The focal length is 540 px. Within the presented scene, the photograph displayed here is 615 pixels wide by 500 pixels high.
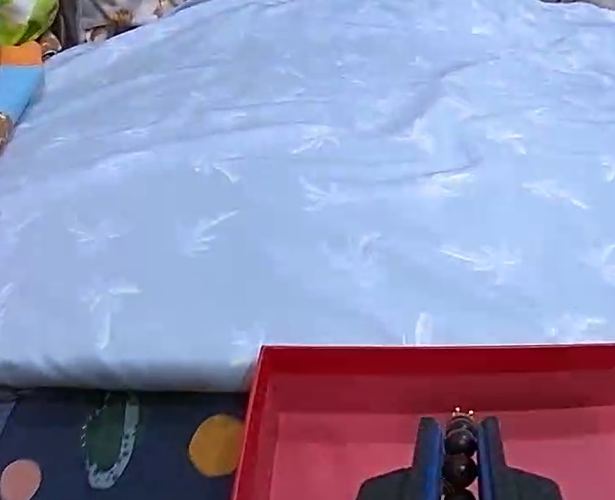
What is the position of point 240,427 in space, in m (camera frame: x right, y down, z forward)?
(-0.038, 0.091, 0.272)

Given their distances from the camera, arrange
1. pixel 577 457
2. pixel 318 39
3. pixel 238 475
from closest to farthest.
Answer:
pixel 238 475
pixel 577 457
pixel 318 39

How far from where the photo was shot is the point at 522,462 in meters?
0.232

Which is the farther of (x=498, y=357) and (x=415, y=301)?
(x=415, y=301)

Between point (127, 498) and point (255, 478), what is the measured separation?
0.080 m

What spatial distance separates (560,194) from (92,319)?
33.8 cm

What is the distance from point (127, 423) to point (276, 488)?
9.7cm

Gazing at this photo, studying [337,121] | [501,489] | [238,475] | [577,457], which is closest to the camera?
[501,489]

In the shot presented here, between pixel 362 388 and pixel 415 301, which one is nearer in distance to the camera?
pixel 362 388

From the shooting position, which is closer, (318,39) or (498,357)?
(498,357)

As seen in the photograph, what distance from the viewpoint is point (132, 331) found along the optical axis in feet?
0.927

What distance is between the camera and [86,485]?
0.818 ft

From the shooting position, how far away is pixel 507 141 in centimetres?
45.1

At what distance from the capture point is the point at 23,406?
294 mm

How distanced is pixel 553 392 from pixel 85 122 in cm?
49.9

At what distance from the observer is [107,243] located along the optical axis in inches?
13.62

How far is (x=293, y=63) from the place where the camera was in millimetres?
648

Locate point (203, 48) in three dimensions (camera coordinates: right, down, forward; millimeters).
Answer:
(-159, -278, 712)

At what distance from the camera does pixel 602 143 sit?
46.0 centimetres

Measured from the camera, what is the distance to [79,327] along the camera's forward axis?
0.287m

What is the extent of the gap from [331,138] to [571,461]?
1.059 ft

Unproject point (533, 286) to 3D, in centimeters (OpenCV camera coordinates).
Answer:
(13.1, 2.1, 29.3)

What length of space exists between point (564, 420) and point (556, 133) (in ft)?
1.065
